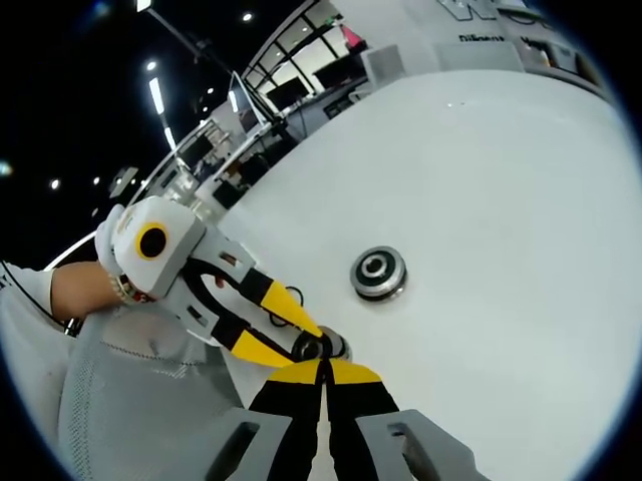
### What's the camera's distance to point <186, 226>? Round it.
roughly 0.14 meters

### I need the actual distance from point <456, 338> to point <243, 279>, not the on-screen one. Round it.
roughly 0.15 meters

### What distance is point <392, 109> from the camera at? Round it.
roughly 0.43 meters

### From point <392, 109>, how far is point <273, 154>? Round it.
roughly 2.78 meters

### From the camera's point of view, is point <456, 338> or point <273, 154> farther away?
point <273, 154>

